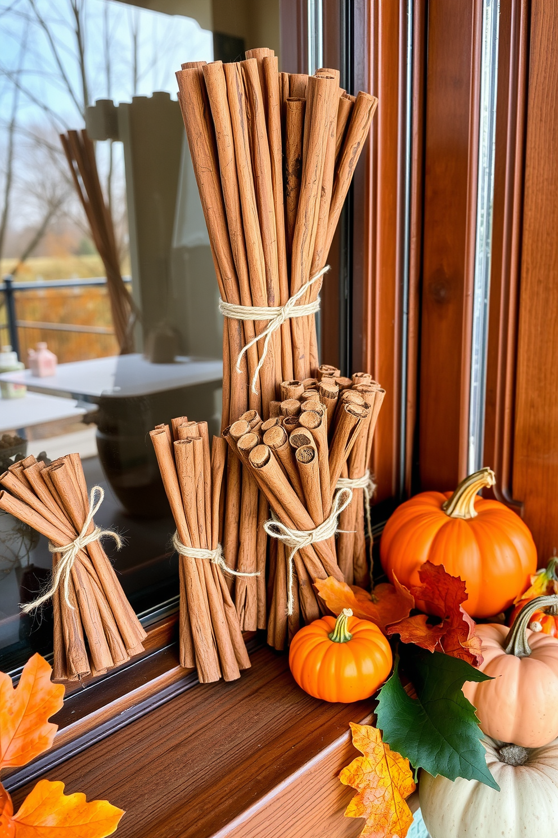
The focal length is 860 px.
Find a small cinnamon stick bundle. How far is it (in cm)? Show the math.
Position in the image: (200, 551)
Endpoints: (182, 417), (217, 679)
Apparent span = sqrt((217 - 182)^2 + (679 - 417)^2) = 264 px
True span: about 17.6 cm
Depth = focal length * true span / apparent span = 860 * 17.6 / 264 = 57.3 cm
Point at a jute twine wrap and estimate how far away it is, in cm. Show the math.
Position in the image: (73, 553)
Endpoints: (27, 613), (103, 491)
Apparent span = sqrt((103 - 27)^2 + (613 - 491)^2) = 144 px
True span: about 8.7 cm
Depth = focal length * true span / apparent span = 860 * 8.7 / 144 = 52.0 cm
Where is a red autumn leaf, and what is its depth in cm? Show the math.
Position in the image: (446, 609)
Endpoints: (421, 567), (473, 665)
Apparent span = sqrt((473 - 421)^2 + (665 - 567)^2) = 111 px
True span: about 7.7 cm
Depth = focal length * true span / apparent span = 860 * 7.7 / 111 = 59.7 cm
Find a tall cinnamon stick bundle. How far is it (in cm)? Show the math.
Position in the image: (269, 216)
Endpoints: (235, 564), (273, 57)
Apparent span = sqrt((273 - 235)^2 + (564 - 57)^2) = 508 px
True span: about 33.4 cm
Depth = focal length * true span / apparent span = 860 * 33.4 / 508 = 56.5 cm
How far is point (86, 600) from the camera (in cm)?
53.2
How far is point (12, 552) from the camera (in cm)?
57.4
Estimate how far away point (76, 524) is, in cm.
52.5
